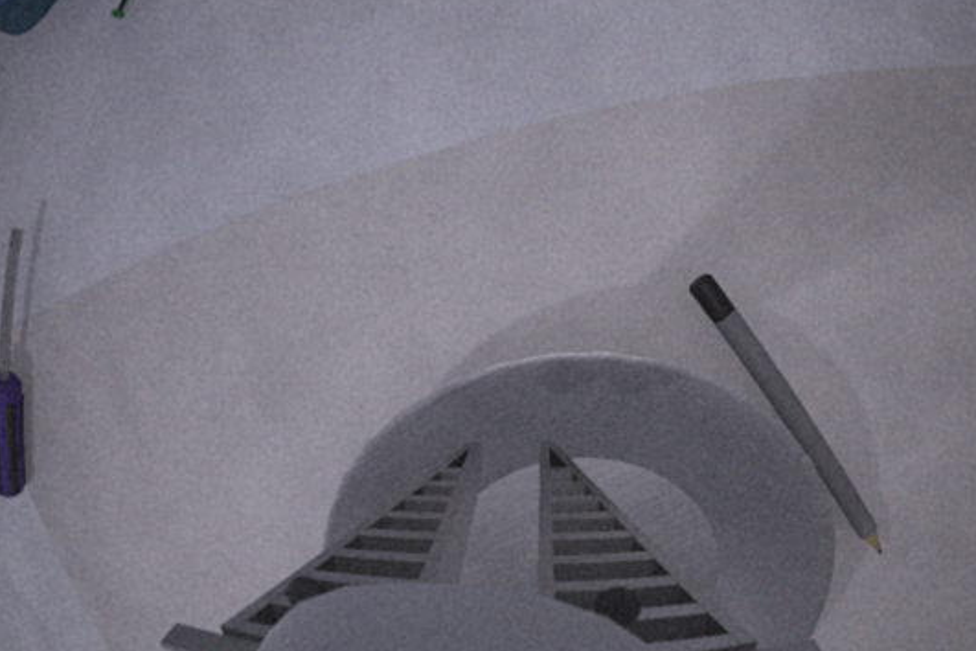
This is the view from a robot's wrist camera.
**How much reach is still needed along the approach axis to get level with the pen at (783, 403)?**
around 2.8 centimetres

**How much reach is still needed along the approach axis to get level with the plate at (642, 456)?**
around 3.2 centimetres

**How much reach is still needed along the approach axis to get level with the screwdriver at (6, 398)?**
around 3.0 centimetres

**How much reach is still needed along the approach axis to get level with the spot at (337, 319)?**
around 4.2 centimetres

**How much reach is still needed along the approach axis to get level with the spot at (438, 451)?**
around 2.5 centimetres

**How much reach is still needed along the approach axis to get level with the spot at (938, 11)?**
around 4.0 centimetres

